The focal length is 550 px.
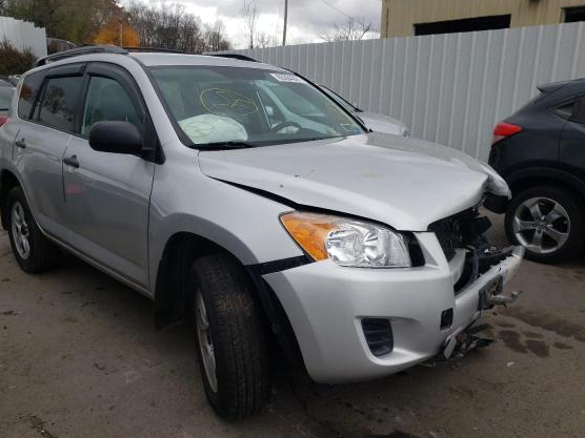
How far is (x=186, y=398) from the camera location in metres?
2.79

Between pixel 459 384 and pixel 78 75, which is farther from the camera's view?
pixel 78 75

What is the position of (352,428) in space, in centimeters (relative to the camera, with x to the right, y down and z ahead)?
(28, 98, 255)

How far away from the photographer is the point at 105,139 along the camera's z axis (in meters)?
2.70

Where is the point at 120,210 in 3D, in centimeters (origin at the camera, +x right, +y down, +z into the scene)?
(-96, -5, 303)

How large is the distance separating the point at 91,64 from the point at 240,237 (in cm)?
210

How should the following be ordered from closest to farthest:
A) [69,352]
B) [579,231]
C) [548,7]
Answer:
[69,352] → [579,231] → [548,7]

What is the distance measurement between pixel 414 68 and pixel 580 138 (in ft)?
16.3

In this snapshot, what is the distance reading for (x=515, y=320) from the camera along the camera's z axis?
3.76 metres

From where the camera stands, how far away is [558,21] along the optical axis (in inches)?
476

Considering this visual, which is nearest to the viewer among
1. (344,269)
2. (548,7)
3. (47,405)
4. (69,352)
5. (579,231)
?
(344,269)

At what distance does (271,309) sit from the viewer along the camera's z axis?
2.21 metres

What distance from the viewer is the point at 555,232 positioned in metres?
4.81

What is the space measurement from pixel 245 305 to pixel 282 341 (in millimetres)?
226

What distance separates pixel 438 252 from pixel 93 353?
85.6 inches

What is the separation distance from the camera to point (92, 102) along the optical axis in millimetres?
3533

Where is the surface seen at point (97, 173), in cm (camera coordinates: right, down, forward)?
(-116, -27, 322)

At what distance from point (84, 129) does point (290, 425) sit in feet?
7.51

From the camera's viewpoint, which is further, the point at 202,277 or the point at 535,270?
the point at 535,270

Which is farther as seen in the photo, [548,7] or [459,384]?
[548,7]

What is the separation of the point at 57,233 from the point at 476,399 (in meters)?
2.96

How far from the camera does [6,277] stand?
4.54 metres

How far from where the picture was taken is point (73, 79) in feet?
12.5
